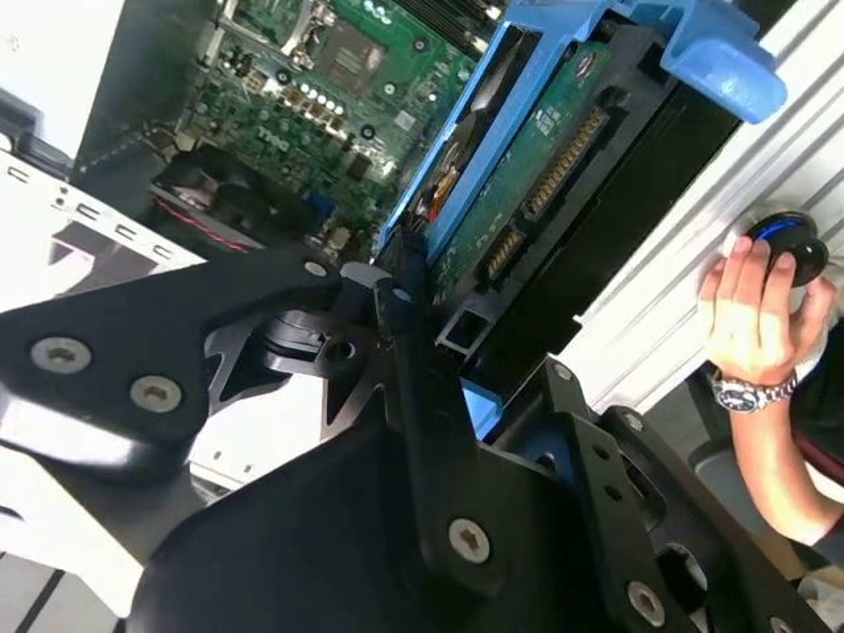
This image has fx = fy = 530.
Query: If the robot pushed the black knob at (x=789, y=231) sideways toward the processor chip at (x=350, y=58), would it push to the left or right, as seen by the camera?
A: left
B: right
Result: A
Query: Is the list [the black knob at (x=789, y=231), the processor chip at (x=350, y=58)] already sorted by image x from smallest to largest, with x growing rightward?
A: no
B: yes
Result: A
